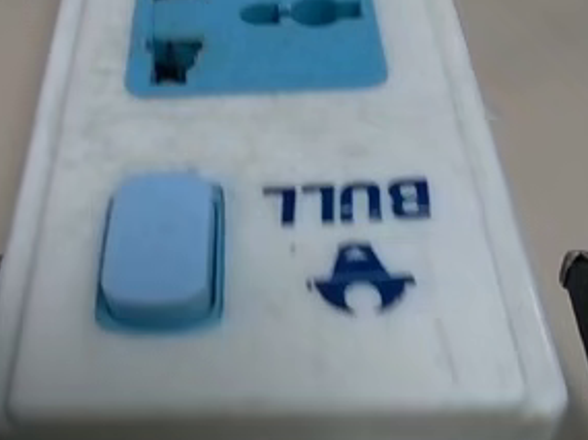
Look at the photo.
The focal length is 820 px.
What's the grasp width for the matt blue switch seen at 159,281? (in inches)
0.5 in
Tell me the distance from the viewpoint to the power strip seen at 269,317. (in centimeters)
8.0 cm
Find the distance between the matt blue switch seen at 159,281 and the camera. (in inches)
3.1 in
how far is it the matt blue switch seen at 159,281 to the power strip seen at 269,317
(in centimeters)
1.1 cm
